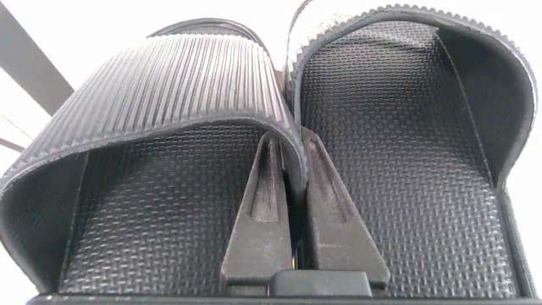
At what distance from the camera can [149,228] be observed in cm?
15.3

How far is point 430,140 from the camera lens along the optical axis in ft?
0.552

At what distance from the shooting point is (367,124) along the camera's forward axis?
172 millimetres

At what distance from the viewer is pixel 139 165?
0.549 ft

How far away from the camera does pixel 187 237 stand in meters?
0.150

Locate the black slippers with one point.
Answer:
[169, 101]

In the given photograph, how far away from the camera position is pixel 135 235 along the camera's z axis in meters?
0.150

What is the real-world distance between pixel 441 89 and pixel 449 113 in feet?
0.056

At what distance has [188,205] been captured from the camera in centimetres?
15.9

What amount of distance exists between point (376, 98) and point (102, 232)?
177 mm

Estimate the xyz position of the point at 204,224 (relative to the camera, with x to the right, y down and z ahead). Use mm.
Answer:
(-36, 40, 153)

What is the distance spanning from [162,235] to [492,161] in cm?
19.1

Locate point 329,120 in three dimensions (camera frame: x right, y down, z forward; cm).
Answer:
(3.7, -1.9, 16.8)

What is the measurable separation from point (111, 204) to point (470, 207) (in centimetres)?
20.0

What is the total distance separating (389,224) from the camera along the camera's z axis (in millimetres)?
148
